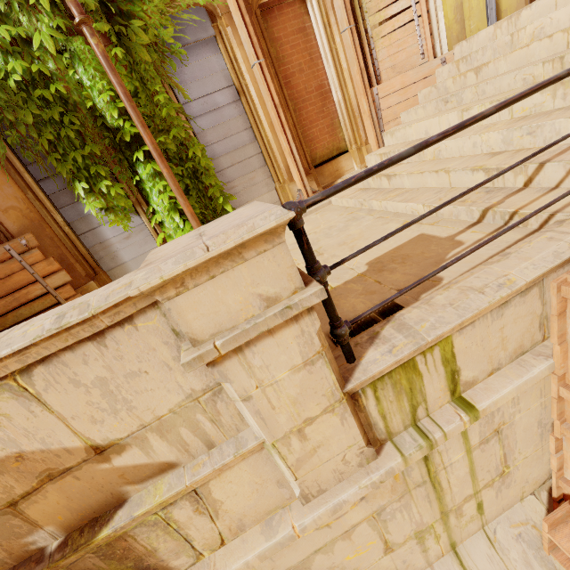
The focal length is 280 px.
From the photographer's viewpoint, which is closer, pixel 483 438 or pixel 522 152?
pixel 483 438

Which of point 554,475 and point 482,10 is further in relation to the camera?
point 482,10

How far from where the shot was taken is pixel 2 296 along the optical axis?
5.14 m

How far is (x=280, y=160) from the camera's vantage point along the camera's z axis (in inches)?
252

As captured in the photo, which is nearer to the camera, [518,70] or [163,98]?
[518,70]

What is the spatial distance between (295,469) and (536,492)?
2842mm

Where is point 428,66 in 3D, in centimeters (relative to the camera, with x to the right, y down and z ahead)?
(306, -465, 606)

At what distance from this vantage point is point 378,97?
6547mm

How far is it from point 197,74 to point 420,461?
7.01 meters

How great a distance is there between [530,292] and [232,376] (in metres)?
1.96

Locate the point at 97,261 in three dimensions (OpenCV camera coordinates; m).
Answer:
(-3.82, -0.48, 5.81)

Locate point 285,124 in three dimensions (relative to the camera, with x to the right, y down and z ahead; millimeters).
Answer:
(9, -3373, 5980)

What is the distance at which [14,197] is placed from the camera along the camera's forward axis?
4895 mm

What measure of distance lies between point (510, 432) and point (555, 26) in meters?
5.11

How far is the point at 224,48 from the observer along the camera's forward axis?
5.55 metres

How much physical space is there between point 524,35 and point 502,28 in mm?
850

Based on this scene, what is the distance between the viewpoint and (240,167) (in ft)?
20.8

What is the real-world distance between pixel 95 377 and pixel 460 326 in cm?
197

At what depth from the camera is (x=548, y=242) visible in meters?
1.93

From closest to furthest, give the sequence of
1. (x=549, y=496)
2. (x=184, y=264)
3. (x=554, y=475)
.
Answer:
(x=184, y=264) → (x=554, y=475) → (x=549, y=496)

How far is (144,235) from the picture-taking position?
6.00 meters

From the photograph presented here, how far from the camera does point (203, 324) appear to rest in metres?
1.22

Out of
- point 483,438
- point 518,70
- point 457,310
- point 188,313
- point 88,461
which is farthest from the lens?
point 518,70
